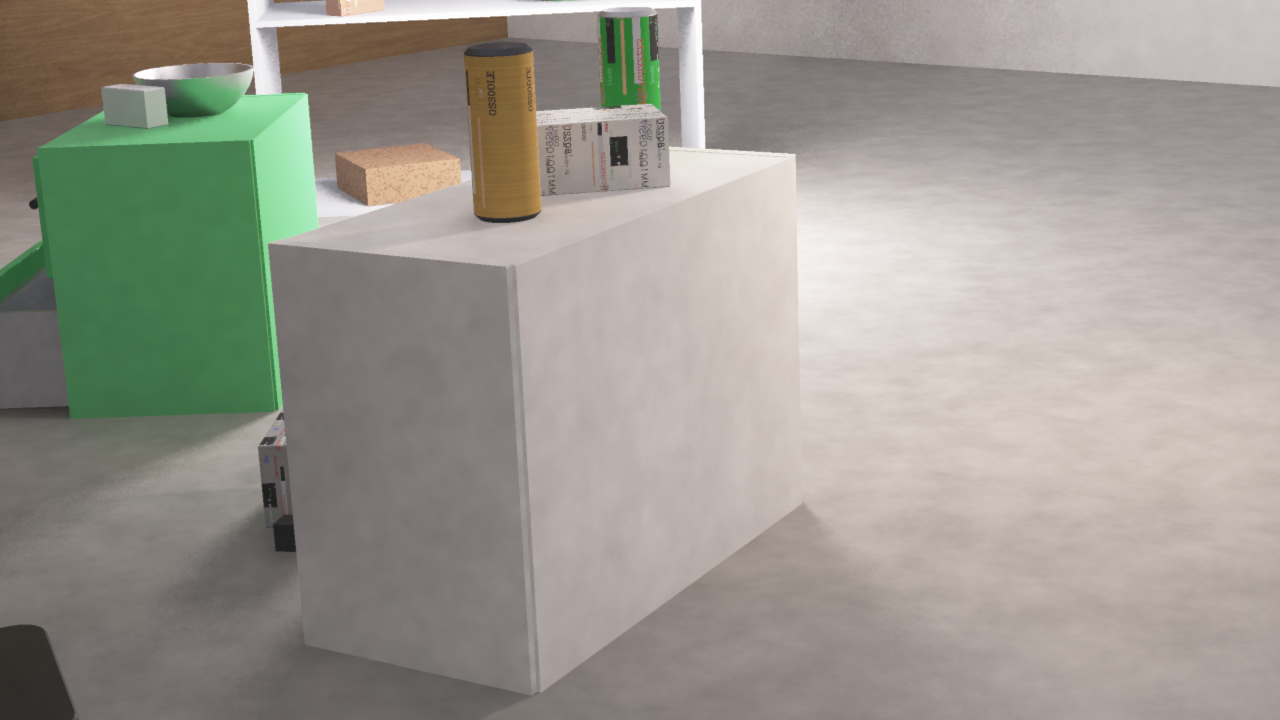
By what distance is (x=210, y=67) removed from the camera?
2388 millimetres

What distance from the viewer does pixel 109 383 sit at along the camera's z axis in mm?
2208

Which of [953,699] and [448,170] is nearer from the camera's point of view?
[953,699]

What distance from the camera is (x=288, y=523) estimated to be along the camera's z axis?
1.79 m

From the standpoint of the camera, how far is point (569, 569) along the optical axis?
1.51 meters

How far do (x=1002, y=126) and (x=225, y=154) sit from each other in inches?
81.01

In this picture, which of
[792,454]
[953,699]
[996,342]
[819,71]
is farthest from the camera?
[819,71]

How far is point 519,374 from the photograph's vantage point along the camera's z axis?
142.6 cm

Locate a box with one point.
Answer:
[602,149]

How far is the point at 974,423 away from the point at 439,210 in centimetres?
71.9

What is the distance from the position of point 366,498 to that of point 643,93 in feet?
1.51

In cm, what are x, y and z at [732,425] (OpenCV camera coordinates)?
(8.0, 5.7, 172.2)

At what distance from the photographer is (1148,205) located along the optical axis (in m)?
3.08

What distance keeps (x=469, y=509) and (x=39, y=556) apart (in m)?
0.54

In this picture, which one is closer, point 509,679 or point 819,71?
point 509,679

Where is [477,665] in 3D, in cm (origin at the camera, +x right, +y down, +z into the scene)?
(-12.3, 23.1, 150.9)

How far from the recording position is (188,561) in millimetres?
1783

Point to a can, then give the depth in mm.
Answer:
(502, 131), 1522 mm

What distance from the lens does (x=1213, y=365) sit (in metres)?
2.24
